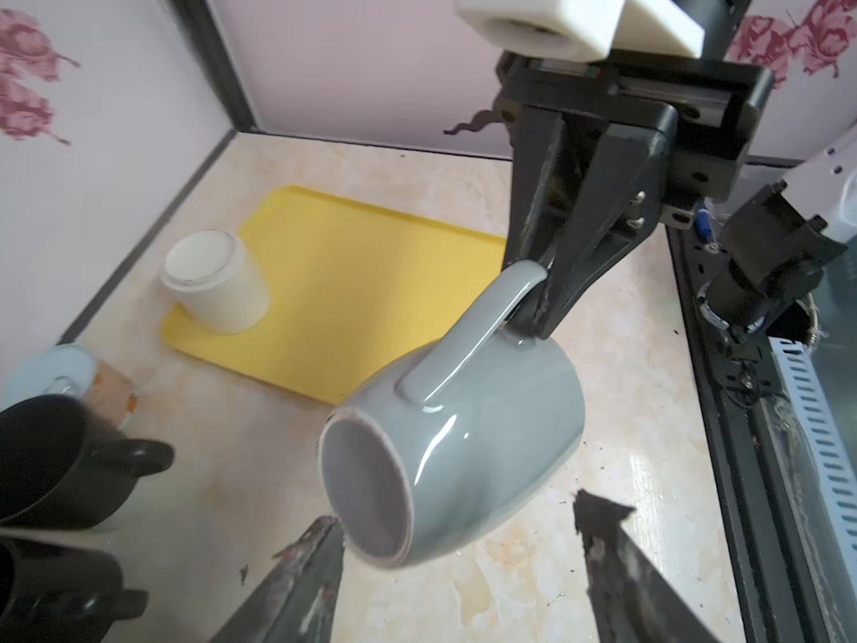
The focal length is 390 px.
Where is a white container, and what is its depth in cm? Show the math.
Pixel: (216, 280)
Edge pixels: (184, 309), (249, 257)
Size in pixels = sqrt((249 - 184)^2 + (309 - 257)^2) = 83 px
True size ≈ 8.3 cm
Depth = focal length * true size / size in pixels = 390 * 8.3 / 83 = 39.0 cm
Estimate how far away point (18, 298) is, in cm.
43.3
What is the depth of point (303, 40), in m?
0.610
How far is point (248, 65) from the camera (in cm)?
65.7
